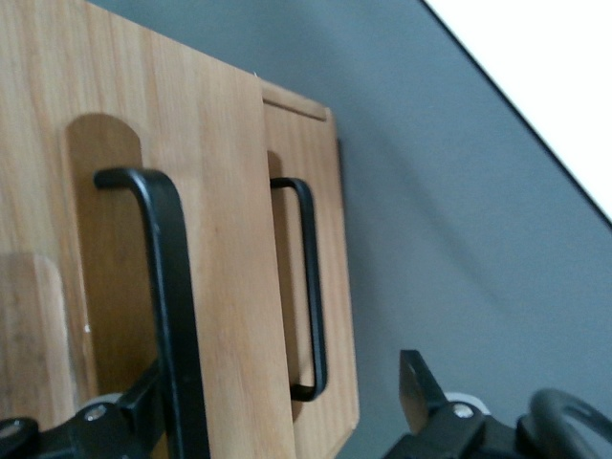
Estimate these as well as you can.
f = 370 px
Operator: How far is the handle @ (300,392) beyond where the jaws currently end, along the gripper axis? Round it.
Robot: 0.12 metres more.
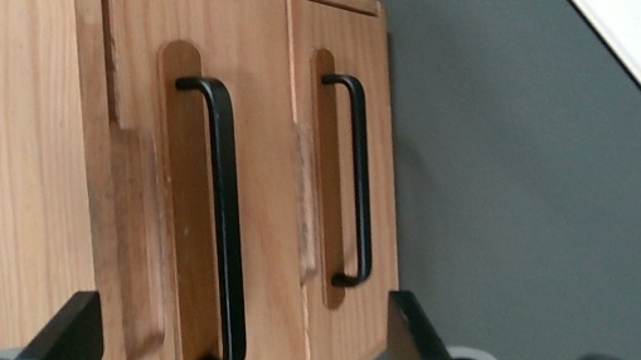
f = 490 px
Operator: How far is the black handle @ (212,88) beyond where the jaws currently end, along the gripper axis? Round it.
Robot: 0.11 metres more.
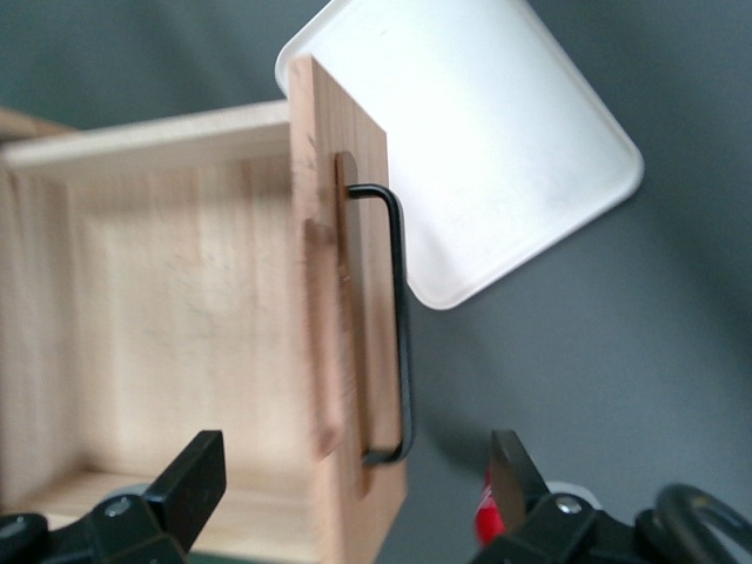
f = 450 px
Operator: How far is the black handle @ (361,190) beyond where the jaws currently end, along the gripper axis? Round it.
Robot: 0.11 metres more.
